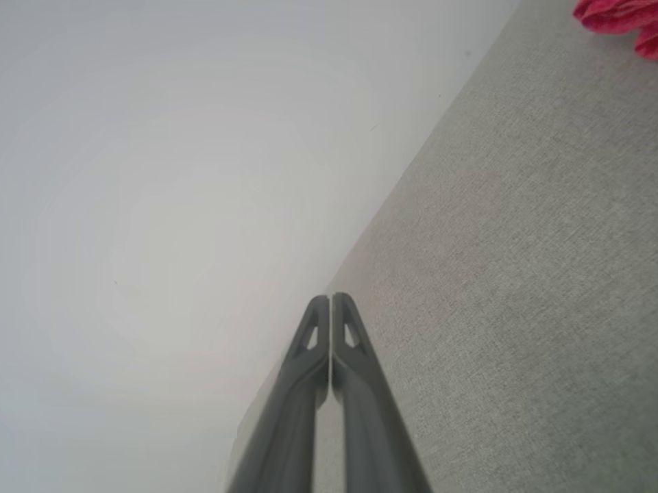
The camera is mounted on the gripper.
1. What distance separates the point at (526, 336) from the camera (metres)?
0.183 meters.
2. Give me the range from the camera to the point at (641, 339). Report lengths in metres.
0.137 meters.
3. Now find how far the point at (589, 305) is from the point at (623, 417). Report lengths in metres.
0.049 meters.
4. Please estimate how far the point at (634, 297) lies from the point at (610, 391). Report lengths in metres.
0.042 meters.
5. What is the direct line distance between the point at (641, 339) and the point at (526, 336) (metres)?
0.052 meters.
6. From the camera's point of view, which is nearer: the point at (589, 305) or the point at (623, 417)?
The point at (623, 417).
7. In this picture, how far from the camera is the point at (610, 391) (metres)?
0.141 meters.
